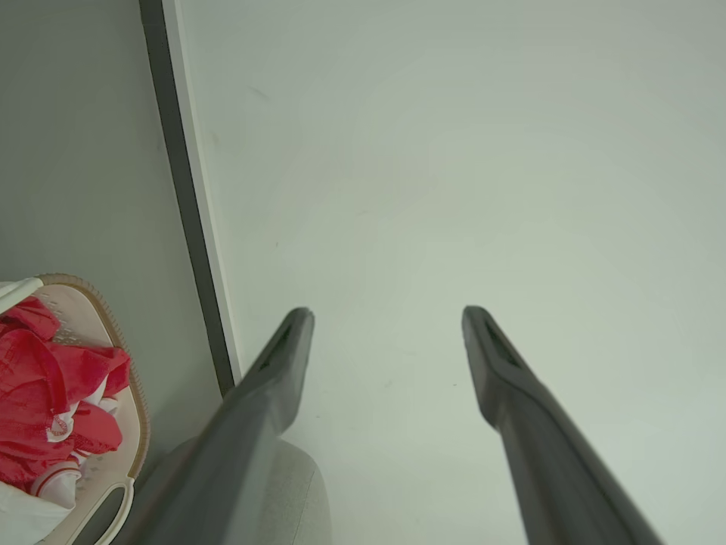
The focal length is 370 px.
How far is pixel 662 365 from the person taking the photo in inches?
29.59

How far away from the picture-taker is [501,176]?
2.157ft

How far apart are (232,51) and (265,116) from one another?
0.365ft

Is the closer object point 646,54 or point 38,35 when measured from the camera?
point 38,35

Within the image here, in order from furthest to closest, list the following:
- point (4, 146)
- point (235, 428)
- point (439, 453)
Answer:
point (439, 453), point (4, 146), point (235, 428)

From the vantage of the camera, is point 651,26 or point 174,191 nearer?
point 651,26

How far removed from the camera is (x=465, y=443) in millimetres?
931

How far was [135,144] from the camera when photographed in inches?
25.52

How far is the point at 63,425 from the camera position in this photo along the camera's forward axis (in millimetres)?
363

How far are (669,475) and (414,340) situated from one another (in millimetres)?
782

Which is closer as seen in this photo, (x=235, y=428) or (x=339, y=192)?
(x=235, y=428)

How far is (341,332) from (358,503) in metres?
0.625

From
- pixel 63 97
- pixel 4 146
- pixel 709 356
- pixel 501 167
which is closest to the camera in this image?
pixel 4 146

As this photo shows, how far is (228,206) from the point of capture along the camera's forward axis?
0.759 metres

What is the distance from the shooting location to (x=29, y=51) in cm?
45.9

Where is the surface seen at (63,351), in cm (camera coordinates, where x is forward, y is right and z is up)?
(39.5, -32.1, -8.5)

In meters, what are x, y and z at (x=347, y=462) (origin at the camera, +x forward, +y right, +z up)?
(1.022, -0.043, -0.542)

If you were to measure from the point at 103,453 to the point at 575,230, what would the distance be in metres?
0.812

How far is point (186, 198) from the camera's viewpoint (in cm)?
75.3

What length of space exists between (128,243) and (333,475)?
824 millimetres

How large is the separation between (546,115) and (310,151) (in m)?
0.413

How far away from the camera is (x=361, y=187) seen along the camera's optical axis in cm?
70.3

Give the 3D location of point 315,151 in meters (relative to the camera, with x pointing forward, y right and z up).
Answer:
(0.689, -0.085, 0.222)
